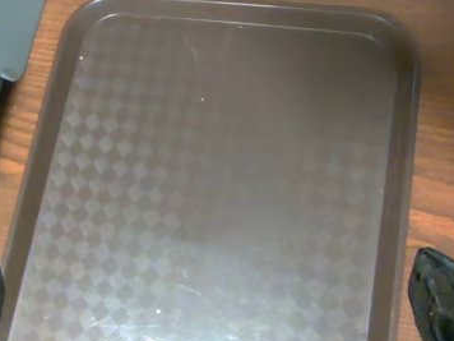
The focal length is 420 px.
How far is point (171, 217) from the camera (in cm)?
33.4
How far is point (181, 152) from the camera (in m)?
0.344
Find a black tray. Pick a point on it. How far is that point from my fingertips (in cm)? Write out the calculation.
Where the fingertips would meet: at (196, 288), depth ≈ 9.5 cm
Black tray: at (208, 254), depth ≈ 32.2 cm
Ahead = object depth - fingertip depth = 32.2 - 9.5 = 22.7 cm
Right of the fingertips ≈ 0.9 cm
Down from the fingertips ≈ 5.7 cm
Distance = √(ahead² + right² + down²) = √(22.7² + 0.9² + 5.7²) = 23.4 cm
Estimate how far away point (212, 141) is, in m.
0.341
